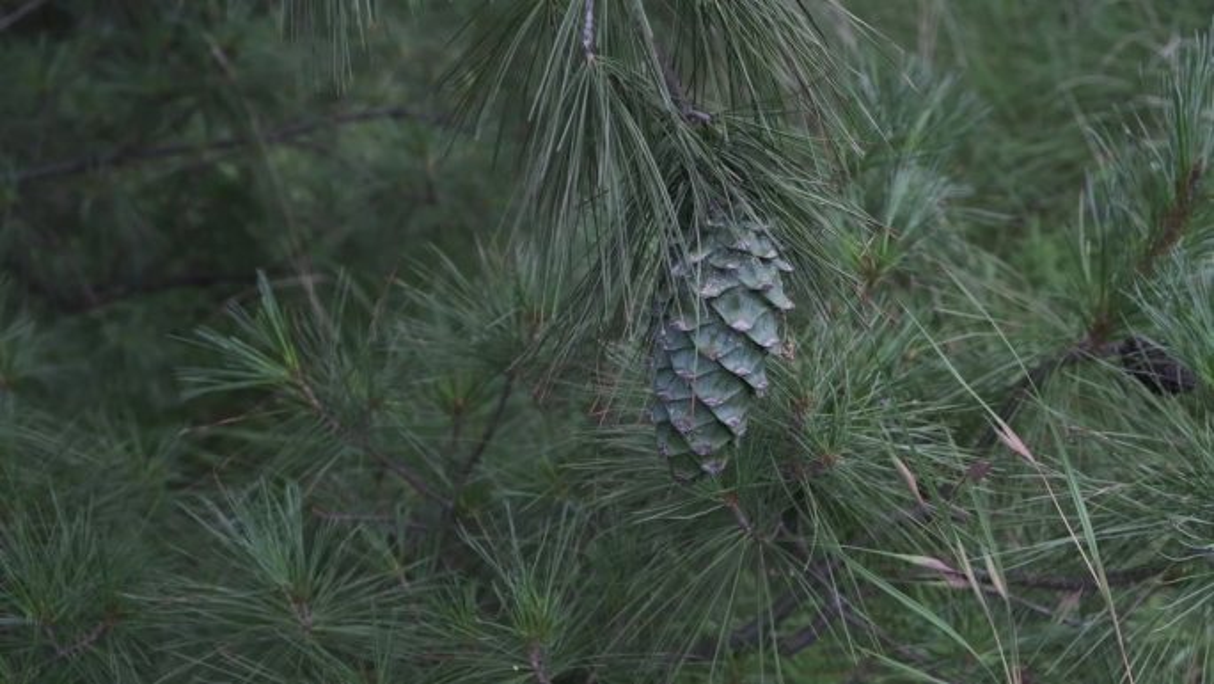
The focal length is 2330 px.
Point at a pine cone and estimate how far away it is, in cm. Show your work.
Location: (717, 338)
Endpoints: (689, 452), (746, 221)
Span in pixels = sqrt((746 - 689)^2 + (452 - 221)^2) = 238 px
Physical span ≈ 11.8 cm
Distance = focal length * physical span / span in pixels = 2330 * 11.8 / 238 = 115.5 cm
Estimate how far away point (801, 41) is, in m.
1.168
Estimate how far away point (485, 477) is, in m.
1.465
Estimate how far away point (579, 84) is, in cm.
113.7
